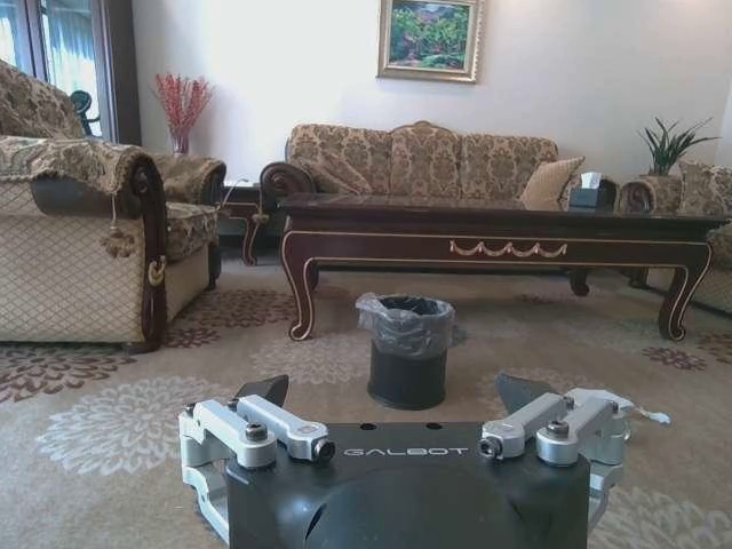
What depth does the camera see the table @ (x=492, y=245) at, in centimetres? 166.7 cm
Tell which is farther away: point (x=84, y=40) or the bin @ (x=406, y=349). point (x=84, y=40)
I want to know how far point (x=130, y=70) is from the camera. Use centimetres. 319.9 cm
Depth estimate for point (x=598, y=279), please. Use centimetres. 291.2 cm
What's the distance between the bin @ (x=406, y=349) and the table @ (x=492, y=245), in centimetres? 68.6 cm
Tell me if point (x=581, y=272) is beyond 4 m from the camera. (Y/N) N
